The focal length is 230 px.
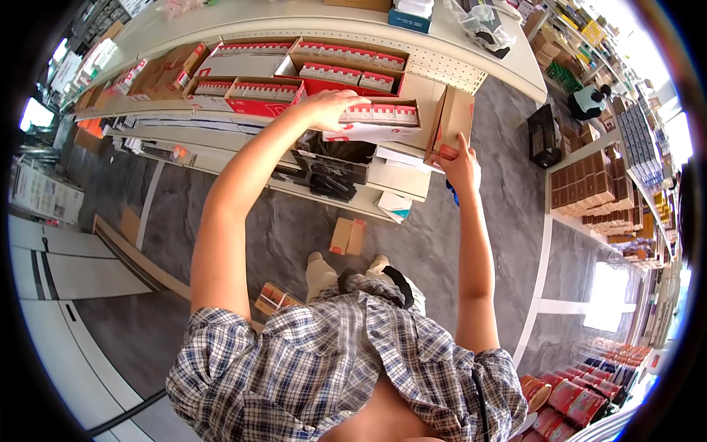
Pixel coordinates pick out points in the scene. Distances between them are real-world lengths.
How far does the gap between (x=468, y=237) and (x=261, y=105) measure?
0.58m

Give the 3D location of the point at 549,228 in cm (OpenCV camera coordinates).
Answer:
(187.8, 14.5, 154.4)

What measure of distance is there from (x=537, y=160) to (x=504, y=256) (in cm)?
103.8

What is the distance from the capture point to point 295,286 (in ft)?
4.61

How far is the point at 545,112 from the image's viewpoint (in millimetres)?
1388

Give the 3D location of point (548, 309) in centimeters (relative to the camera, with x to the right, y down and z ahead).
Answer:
(197.2, 97.1, 146.5)

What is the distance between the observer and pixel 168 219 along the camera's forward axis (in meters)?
1.56

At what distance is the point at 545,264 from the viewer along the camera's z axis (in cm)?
149.2

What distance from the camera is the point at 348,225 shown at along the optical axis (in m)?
1.40

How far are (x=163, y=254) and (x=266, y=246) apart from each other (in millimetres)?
1105

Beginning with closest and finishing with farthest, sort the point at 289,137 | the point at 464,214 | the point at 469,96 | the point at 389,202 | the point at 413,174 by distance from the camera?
the point at 289,137
the point at 464,214
the point at 469,96
the point at 413,174
the point at 389,202

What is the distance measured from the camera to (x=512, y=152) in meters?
1.64

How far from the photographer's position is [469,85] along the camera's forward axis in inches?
21.93

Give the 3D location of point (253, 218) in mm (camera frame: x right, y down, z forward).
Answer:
(-673, 37, 1423)

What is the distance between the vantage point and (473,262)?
0.38 metres

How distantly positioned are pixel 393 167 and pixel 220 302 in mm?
851

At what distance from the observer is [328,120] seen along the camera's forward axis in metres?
0.40

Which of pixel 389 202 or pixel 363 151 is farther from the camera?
pixel 389 202

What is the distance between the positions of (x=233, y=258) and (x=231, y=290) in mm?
44

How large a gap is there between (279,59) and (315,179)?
816 mm

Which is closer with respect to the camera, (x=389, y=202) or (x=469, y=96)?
(x=469, y=96)

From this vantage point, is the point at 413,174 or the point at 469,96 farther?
the point at 413,174

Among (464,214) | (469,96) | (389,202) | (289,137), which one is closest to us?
(289,137)
